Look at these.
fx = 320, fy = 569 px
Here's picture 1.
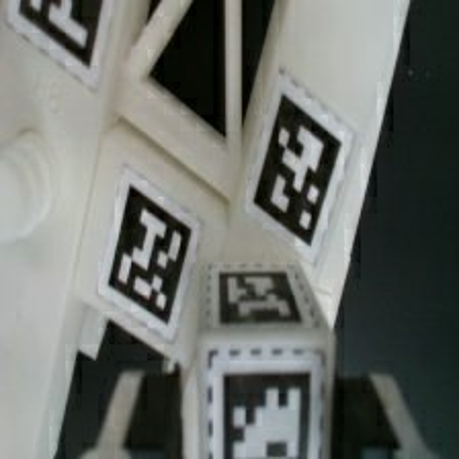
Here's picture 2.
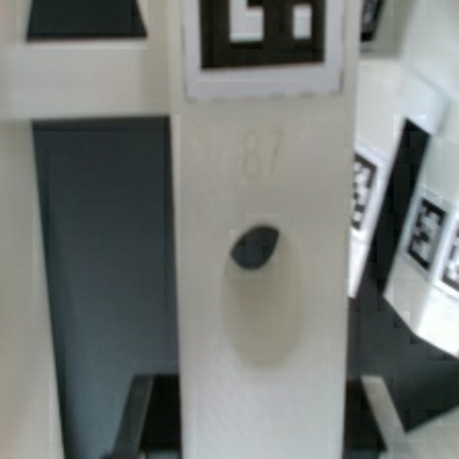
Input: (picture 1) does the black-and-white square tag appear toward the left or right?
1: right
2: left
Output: 2
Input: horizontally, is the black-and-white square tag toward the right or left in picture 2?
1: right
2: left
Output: 1
